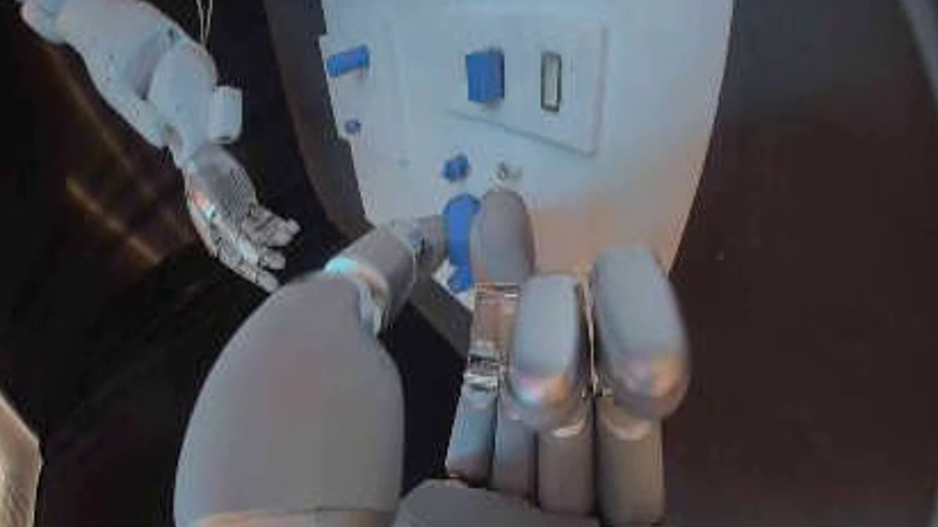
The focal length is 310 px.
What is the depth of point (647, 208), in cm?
13.2
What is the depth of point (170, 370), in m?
0.875
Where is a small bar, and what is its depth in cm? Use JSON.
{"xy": [348, 62], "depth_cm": 22.8}
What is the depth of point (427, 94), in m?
0.218
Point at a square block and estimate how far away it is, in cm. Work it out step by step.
Location: (487, 76)
Edge pixels: (484, 51), (484, 103)
Size in pixels = 103 − 51 = 52 px
Actual size ≈ 2.4 cm
Depth = focal length × actual size / size in pixels = 310 × 2.4 / 52 = 14.3 cm
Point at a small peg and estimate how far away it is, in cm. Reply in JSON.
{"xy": [457, 167], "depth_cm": 22.1}
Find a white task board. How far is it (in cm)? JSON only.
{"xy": [640, 35], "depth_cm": 9.6}
